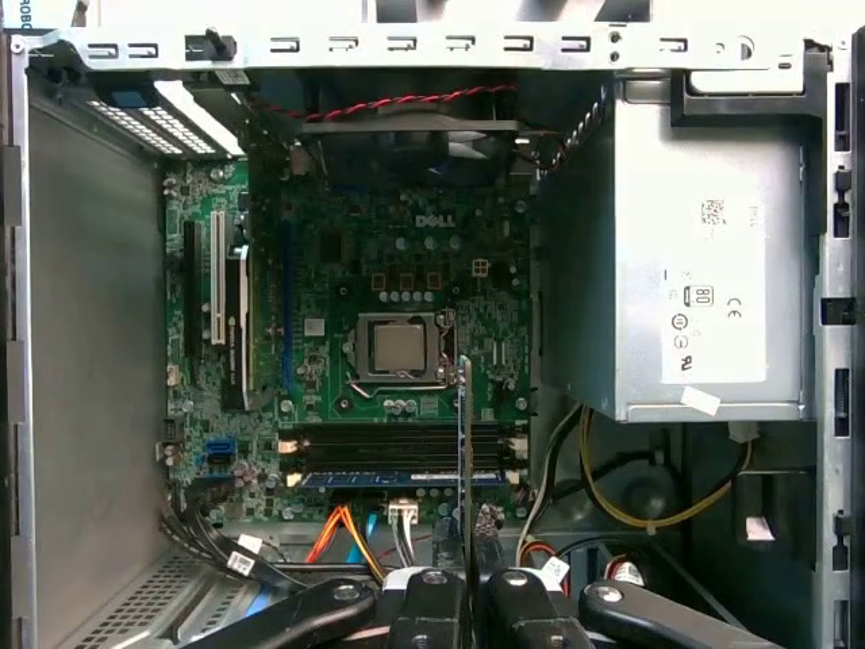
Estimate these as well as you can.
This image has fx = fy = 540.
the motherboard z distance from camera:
0.358 m
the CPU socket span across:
0.045 m
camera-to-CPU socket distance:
0.353 m
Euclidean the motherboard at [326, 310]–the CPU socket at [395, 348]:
0.053 m
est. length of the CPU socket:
0.073 m
